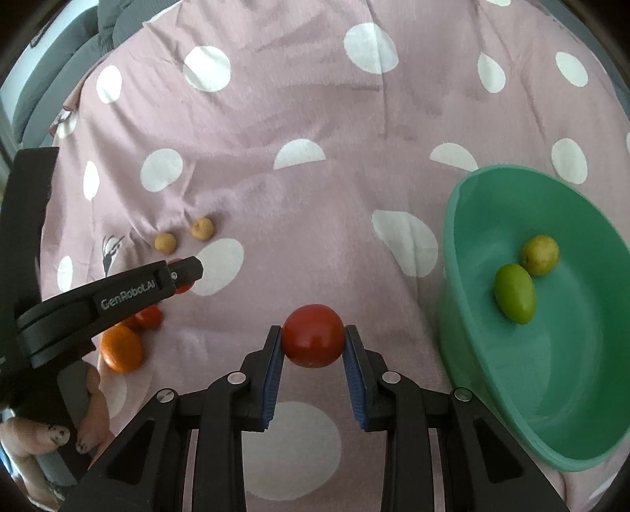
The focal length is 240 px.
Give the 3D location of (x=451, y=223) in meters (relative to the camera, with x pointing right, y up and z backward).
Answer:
(0.065, 0.022, -0.101)

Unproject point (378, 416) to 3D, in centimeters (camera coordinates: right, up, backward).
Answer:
(2.0, -4.7, -6.5)

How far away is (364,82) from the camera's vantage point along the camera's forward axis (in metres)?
0.224

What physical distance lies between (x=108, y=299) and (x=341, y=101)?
0.303 metres

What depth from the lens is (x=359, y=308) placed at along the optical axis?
16.8cm

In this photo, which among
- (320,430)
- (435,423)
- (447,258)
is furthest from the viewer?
(320,430)

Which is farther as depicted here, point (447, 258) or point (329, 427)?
point (329, 427)

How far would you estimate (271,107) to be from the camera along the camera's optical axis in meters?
0.248

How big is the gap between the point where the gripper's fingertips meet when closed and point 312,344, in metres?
0.027

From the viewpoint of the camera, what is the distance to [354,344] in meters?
0.102

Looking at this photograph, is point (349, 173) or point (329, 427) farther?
point (349, 173)

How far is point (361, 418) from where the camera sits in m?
0.069

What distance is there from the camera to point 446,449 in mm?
54

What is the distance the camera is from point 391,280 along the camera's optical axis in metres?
0.147

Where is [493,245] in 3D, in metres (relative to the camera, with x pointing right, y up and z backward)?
(0.155, 0.020, -0.167)

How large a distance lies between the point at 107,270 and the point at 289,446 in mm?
296

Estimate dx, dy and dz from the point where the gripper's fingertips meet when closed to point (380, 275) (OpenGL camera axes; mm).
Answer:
(42, 33, -25)

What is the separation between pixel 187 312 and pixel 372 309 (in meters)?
0.170

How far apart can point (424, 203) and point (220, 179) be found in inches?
9.33

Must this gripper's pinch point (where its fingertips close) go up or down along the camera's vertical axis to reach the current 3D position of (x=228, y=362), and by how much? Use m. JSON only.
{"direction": "down", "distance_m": 0.037}

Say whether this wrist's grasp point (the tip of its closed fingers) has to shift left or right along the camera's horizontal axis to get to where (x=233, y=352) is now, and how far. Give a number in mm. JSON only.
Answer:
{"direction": "left", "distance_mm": 65}

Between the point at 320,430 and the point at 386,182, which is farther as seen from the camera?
the point at 386,182

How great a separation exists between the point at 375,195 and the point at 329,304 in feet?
0.356

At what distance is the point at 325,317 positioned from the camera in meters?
0.109

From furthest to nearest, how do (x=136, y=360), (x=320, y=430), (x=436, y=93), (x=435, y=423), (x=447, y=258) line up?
1. (x=436, y=93)
2. (x=136, y=360)
3. (x=320, y=430)
4. (x=447, y=258)
5. (x=435, y=423)

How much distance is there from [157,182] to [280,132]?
183 millimetres

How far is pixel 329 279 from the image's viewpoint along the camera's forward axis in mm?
194
